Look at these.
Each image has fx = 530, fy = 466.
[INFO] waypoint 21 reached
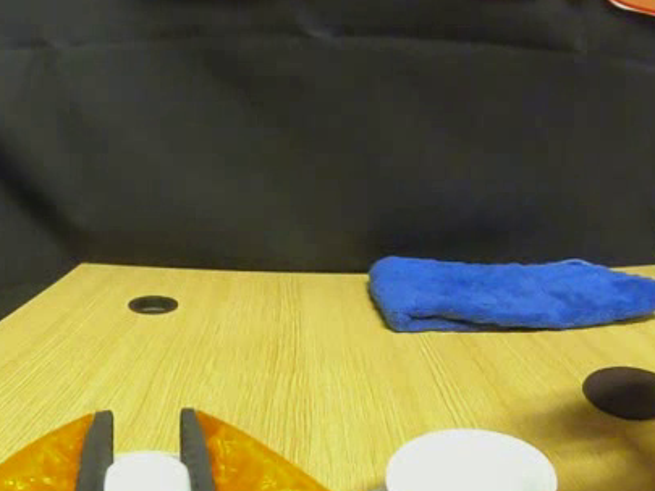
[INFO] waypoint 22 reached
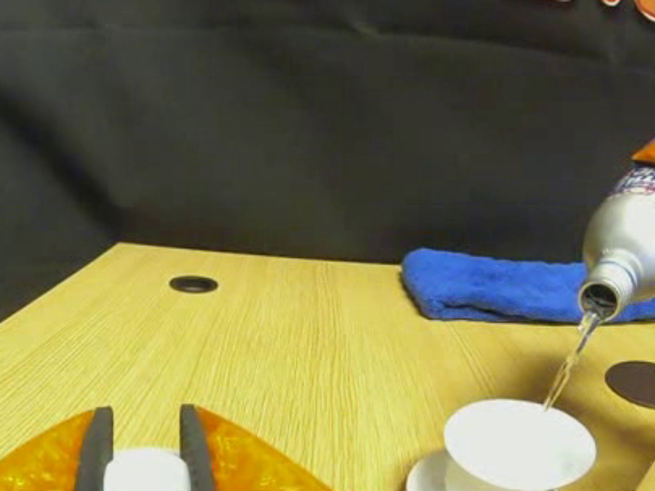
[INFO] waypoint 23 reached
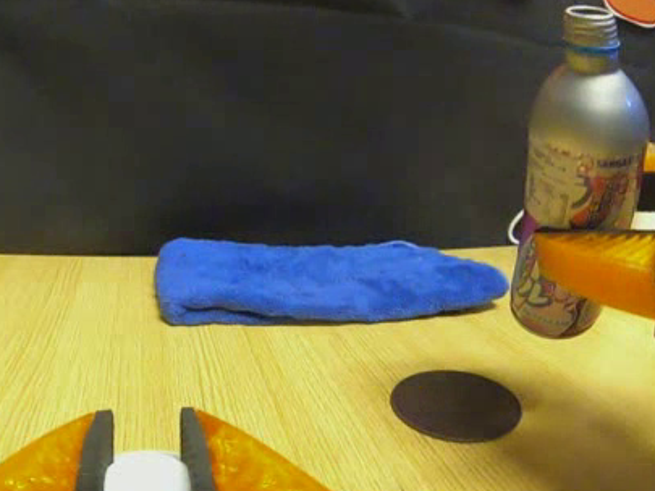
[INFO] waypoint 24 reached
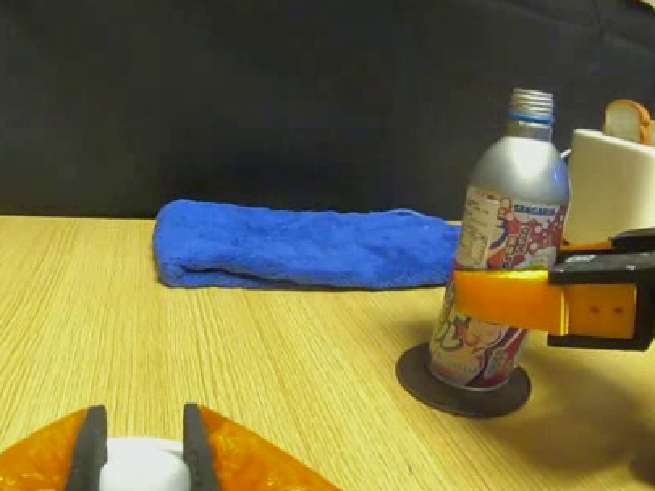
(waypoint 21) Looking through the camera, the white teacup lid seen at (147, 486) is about 101 mm away.
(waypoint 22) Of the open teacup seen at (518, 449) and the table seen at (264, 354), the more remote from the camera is the table.
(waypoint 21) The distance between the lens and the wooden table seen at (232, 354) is 461 mm.
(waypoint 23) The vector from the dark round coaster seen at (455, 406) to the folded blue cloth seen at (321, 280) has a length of 207 mm.
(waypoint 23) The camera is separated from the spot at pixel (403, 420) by 329 mm.
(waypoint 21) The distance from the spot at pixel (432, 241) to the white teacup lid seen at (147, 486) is 604 mm.
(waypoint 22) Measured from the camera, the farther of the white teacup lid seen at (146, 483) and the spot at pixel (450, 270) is the spot at pixel (450, 270).
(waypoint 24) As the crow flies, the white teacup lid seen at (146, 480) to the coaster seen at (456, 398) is 247 mm.
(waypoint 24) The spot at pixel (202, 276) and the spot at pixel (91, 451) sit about 331 mm from each other.
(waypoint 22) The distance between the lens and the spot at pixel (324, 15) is 579 mm.
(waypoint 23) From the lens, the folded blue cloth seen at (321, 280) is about 505 mm away.
